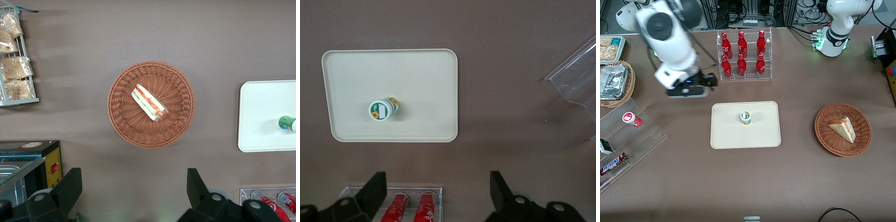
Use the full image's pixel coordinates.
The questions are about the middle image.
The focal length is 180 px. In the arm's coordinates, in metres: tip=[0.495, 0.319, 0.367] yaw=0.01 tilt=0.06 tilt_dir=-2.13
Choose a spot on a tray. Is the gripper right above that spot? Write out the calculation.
Tray: pixel (429, 74)
Going straight down, the gripper lands at: (451, 107)
Gap right in the image ≈ -0.060 m
Gap up in the image ≈ 0.096 m
Image right, in the arm's axes = (cos(yaw), sin(yaw)) = (cos(0.01), sin(0.01)) = (1.000, 0.010)
Image up, in the arm's axes = (-sin(yaw), cos(yaw)) = (-0.010, 1.000)
Move = gap right · image right + gap up · image up = -0.060 · (1.000, 0.010) + 0.096 · (-0.010, 1.000) = (-0.061, 0.095) m
Goal = tip + move = (0.495, 0.319) + (-0.061, 0.095) = (0.434, 0.414) m
Distance to move = √((-0.061)² + 0.095²) = 0.113 m
Lined up (within 0.02 m)? 0.113 ≥ 0.02, so no
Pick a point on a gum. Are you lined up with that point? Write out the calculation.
Gum: pixel (382, 109)
Going straight down, the gripper lands at: (451, 107)
Gap right in the image ≈ -0.169 m
Gap up in the image ≈ 0.010 m
Image right, in the arm's axes = (cos(yaw), sin(yaw)) = (cos(0.01), sin(0.01)) = (1.000, 0.010)
Image up, in the arm's axes = (-sin(yaw), cos(yaw)) = (-0.010, 1.000)
Move = gap right · image right + gap up · image up = -0.169 · (1.000, 0.010) + 0.010 · (-0.010, 1.000) = (-0.169, 0.008) m
Goal = tip + move = (0.495, 0.319) + (-0.169, 0.008) = (0.326, 0.327) m
Distance to move = √((-0.169)² + 0.008²) = 0.169 m
Lined up (within 0.02 m)? 0.169 ≥ 0.02, so no
